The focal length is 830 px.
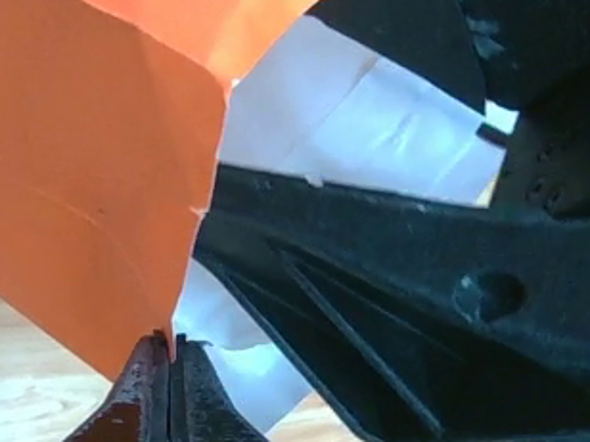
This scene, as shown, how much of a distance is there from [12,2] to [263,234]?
5.8 centimetres

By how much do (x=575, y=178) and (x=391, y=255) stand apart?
0.181ft

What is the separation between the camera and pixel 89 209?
128 millimetres

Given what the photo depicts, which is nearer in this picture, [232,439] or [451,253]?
[232,439]

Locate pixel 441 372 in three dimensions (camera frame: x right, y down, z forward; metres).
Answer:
(0.026, 0.028, 0.154)

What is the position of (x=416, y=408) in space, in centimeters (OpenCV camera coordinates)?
(2.2, 3.5, 15.6)

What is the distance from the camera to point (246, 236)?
150 millimetres

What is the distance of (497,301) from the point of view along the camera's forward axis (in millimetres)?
122

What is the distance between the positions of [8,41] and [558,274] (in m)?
0.08

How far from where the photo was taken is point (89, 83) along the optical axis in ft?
0.35

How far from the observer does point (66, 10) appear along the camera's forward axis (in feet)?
0.33

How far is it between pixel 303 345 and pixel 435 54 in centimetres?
7.3

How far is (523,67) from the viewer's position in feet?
0.62

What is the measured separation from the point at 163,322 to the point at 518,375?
0.06 meters

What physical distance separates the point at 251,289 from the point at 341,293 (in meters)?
0.02

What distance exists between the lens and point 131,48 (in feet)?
0.32

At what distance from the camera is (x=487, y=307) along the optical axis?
12.2cm

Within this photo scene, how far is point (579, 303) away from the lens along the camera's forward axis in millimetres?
111

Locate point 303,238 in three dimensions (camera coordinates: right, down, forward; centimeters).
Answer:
(0.1, 0.3, 13.9)
